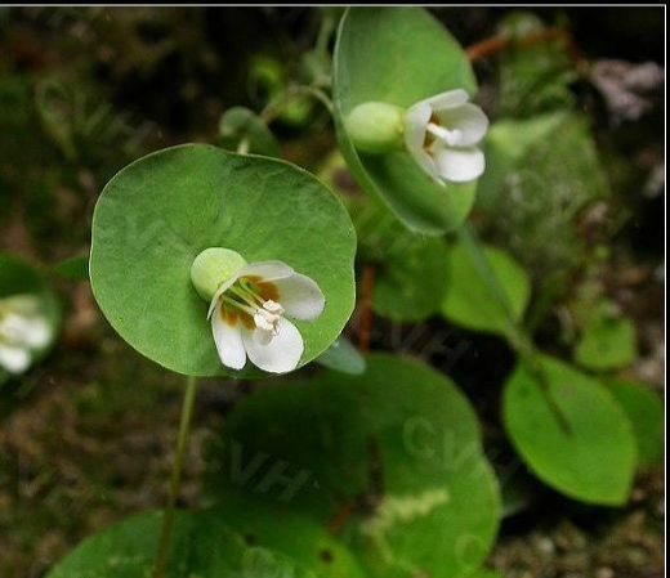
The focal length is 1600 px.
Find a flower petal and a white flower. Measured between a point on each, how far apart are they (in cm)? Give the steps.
Flower petal: pixel (253, 272), depth ≈ 19.8 cm
White flower: pixel (263, 316), depth ≈ 19.9 cm
Offset across the image ≈ 0.6 cm
Depth offset = 19.9 - 19.8 = 0.1 cm
Total distance = sqrt(offset across the image^2 + depth offset^2) = sqrt(0.6^2 + 0.1^2) = 0.6 cm
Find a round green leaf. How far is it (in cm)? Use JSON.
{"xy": [369, 466], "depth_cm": 25.4}
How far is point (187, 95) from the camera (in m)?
0.31
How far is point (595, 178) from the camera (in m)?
0.30
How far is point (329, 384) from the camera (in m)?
0.26
